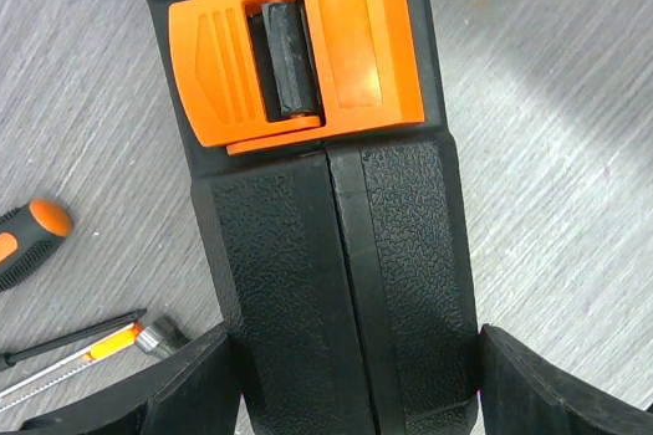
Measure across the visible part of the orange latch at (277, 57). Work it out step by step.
Actual span ≈ 5.2 cm
Opposite edges: (175, 73), (411, 37)
Span in pixels = sqrt((411 - 175)^2 + (73 - 37)^2) = 239 px
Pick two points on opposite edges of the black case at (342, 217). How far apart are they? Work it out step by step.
Actual span ≈ 6.4 cm
Opposite edges: (204, 242), (460, 197)
Span in pixels = sqrt((460 - 204)^2 + (242 - 197)^2) = 260 px
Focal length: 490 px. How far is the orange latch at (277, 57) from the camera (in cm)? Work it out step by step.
Depth = focal length * actual span / span in pixels = 490 * 5.2 / 239 = 10.7 cm
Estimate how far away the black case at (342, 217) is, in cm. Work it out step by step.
Depth = focal length * actual span / span in pixels = 490 * 6.4 / 260 = 12.1 cm
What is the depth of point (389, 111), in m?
0.107
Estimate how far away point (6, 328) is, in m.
0.276
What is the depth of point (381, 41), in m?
0.104
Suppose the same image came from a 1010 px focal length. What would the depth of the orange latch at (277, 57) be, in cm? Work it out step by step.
Depth = focal length * actual span / span in pixels = 1010 * 5.2 / 239 = 22.0 cm
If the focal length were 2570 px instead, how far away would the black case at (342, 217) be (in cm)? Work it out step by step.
Depth = focal length * actual span / span in pixels = 2570 * 6.4 / 260 = 63.3 cm
